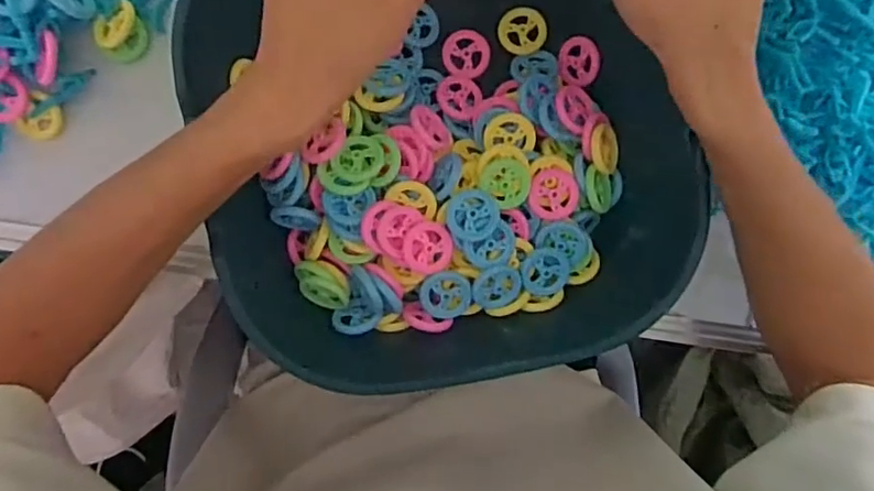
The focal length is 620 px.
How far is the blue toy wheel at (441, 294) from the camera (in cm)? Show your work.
Edge pixels: (418, 294), (471, 294)
Physical size ≈ 3.1 cm
Size in the image = 471 − 418 = 53 px
Depth = focal length × physical size / size in the image = 620 × 3.1 / 53 = 36.3 cm
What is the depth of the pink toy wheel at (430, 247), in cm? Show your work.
Edge pixels: (426, 220), (426, 275)
Physical size ≈ 3.1 cm
Size in the image = 275 − 220 = 55 px
Depth = focal length × physical size / size in the image = 620 × 3.1 / 55 = 34.9 cm
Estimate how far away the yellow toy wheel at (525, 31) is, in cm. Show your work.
Edge pixels: (497, 31), (547, 31)
Physical size ≈ 3.2 cm
Size in the image = 547 − 497 = 50 px
Depth = focal length × physical size / size in the image = 620 × 3.2 / 50 = 39.7 cm
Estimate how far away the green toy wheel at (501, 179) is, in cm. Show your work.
Edge pixels: (477, 183), (530, 182)
Physical size ≈ 3.1 cm
Size in the image = √((530 − 477)² + (183 − 182)²) = 53 px
Depth = focal length × physical size / size in the image = 620 × 3.1 / 53 = 36.3 cm
